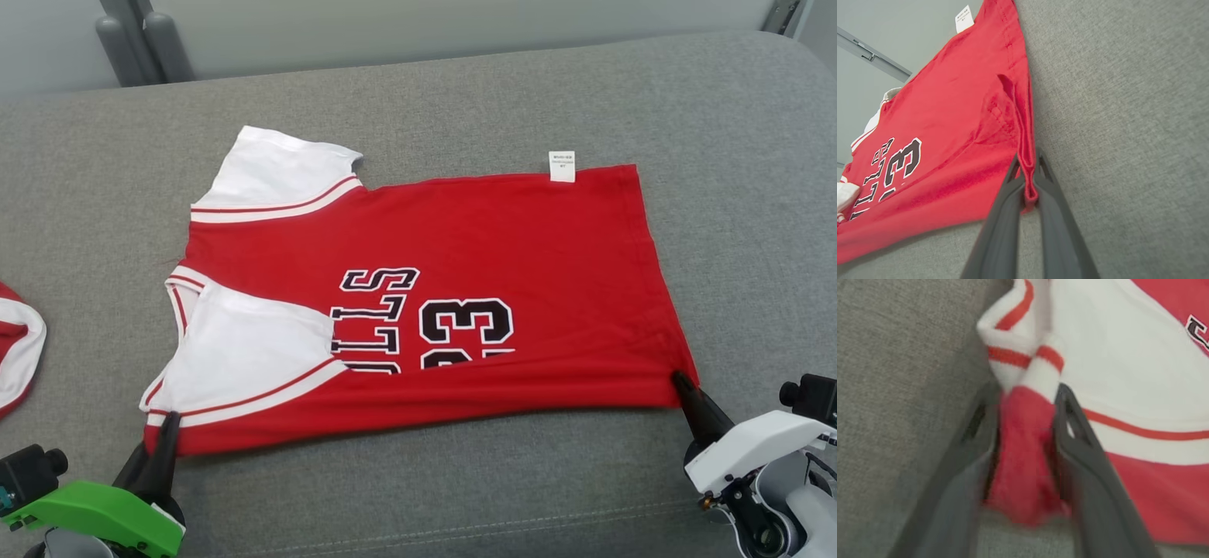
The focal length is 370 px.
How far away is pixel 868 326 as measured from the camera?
0.121 m

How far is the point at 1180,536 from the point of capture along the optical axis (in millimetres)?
181

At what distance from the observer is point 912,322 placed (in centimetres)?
13.0

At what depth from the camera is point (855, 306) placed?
0.392 feet

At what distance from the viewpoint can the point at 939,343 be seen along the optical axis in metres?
0.135

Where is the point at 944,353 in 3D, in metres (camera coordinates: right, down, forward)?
(-0.030, -0.025, 0.135)

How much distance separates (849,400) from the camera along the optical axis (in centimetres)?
11.5

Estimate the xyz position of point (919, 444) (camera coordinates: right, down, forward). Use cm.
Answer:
(-3.6, 0.9, 12.5)

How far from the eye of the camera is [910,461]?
122mm

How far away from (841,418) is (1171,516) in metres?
0.145

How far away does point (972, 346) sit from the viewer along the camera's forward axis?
14.3 cm

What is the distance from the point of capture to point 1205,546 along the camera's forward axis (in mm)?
213

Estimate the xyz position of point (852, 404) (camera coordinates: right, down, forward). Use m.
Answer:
(-0.055, -0.005, 0.115)
